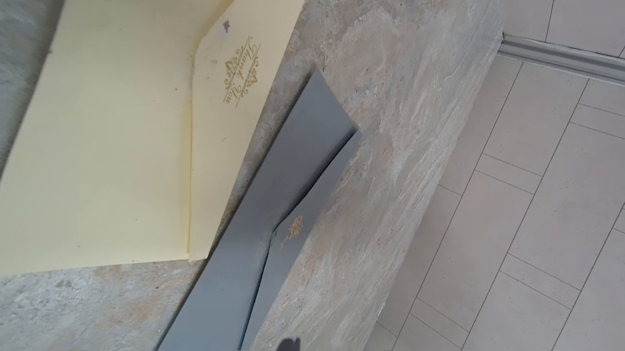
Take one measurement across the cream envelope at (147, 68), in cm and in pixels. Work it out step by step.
Real size ~ 10.3 cm
Edges: (54, 37), (262, 107)
Size in pixels = sqrt((262 - 54)**2 + (107 - 37)**2) = 219 px
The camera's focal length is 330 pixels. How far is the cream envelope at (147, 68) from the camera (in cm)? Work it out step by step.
Distance from the camera = focal length * real size / size in pixels = 330 * 10.3 / 219 = 15.5 cm
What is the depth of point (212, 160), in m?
0.19
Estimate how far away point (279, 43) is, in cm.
19.9
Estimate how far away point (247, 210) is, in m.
0.23
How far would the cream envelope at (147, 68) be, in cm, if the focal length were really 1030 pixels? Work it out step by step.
Distance from the camera = focal length * real size / size in pixels = 1030 * 10.3 / 219 = 48.4 cm
